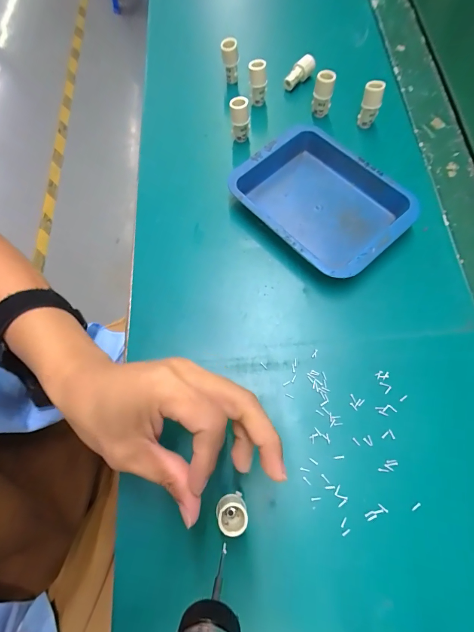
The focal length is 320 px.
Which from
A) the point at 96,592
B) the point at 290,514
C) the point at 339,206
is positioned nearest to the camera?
the point at 290,514

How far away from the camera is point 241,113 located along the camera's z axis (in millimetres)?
331

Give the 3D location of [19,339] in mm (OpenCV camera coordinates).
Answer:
(-161, 18, 238)

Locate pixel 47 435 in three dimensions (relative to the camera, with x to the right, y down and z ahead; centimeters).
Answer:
(-18.2, 11.4, 30.9)

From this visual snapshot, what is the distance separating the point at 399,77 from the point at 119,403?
467 millimetres

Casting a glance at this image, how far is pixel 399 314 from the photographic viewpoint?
283 millimetres

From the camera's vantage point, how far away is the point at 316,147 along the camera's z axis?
0.329 m

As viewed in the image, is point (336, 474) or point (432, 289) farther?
point (432, 289)

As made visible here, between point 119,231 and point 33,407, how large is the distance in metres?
1.317

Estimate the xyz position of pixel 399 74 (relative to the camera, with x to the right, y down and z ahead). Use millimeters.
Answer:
(194, -288, 383)

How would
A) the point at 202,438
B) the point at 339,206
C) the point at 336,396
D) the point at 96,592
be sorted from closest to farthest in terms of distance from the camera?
the point at 202,438 < the point at 336,396 < the point at 339,206 < the point at 96,592

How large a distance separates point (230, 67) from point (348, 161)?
188 mm

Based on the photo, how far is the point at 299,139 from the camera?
0.329 m

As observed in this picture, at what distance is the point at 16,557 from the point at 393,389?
13.55 inches

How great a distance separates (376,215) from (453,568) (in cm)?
28.8

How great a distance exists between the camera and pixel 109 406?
0.601 ft

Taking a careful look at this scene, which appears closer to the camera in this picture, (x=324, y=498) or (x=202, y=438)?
(x=202, y=438)

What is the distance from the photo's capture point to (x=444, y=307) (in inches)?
11.21

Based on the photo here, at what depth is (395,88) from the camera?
1.233 feet

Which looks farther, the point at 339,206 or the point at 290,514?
the point at 339,206

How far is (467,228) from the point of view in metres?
0.306

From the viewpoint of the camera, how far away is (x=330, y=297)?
298mm

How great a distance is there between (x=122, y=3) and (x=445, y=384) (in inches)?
76.65
